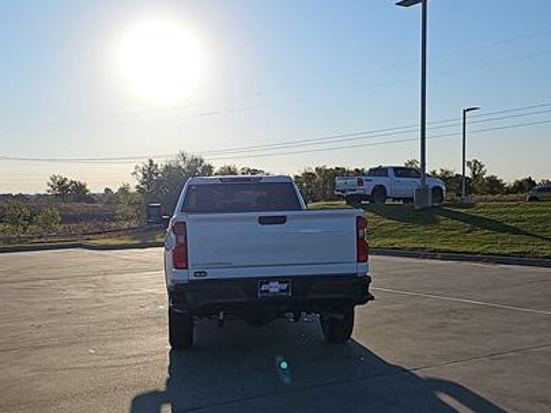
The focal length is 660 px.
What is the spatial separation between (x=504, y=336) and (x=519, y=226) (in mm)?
14606

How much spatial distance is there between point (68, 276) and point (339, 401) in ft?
42.2

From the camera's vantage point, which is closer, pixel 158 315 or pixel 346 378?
pixel 346 378

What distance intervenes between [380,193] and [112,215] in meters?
43.2

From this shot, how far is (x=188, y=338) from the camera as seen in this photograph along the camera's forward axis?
7552 mm

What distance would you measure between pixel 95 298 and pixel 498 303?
728cm

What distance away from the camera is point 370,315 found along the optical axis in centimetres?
980

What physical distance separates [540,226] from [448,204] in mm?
7317

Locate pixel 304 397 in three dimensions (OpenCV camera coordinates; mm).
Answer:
(245, 1649, 5659)

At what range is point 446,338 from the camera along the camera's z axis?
26.4 ft

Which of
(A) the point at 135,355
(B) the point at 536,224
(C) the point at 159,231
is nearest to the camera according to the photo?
(A) the point at 135,355

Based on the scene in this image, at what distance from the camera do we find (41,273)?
1777 cm

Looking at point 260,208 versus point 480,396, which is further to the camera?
point 260,208

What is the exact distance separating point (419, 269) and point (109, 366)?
426 inches

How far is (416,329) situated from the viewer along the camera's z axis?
872 cm

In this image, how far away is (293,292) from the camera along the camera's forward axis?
6766 mm

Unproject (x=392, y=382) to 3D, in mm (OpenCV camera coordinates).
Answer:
(1080, 1632, 6119)

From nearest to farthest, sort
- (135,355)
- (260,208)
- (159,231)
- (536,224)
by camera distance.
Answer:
(135,355)
(260,208)
(536,224)
(159,231)

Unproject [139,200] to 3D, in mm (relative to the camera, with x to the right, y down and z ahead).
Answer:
(-10525, -471, 50440)

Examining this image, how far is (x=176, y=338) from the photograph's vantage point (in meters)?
7.54

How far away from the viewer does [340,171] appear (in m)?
61.9

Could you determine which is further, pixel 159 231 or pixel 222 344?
pixel 159 231

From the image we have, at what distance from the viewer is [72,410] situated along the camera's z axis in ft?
17.7
